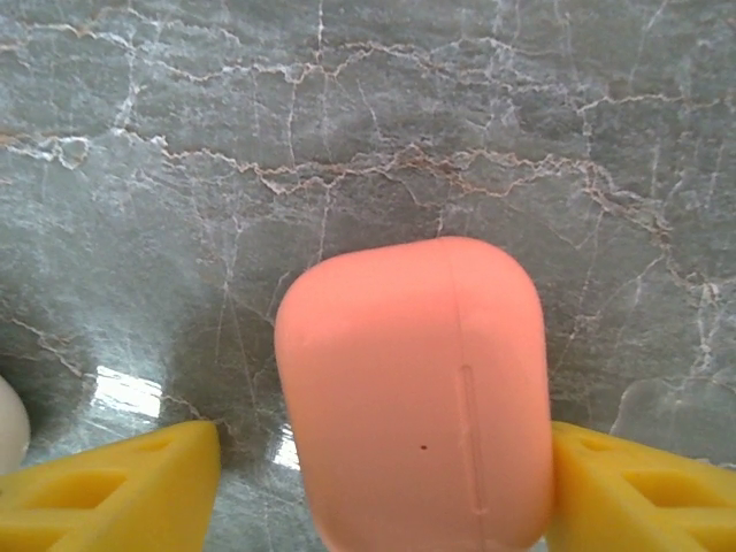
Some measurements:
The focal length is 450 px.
From the camera, how far is pixel (59, 271) (centimetres)? -> roughly 8.7 cm
What depth would a depth sensor at the camera report for pixel (398, 106) (centimetres)? -> roughly 7.9 cm
Please compute the straight-line distance between pixel (630, 174) and pixel (398, 106). (in centimetres) -> roughly 4.4 cm
what depth is pixel (630, 174) at
(in centimetres) -> roughly 8.1 cm
Camera-to-pixel (472, 189) range (centimetres)? -> roughly 8.2 cm
How far does pixel (308, 477) lie from the point of view of this shot (centimetres)? -> roughly 7.7 cm
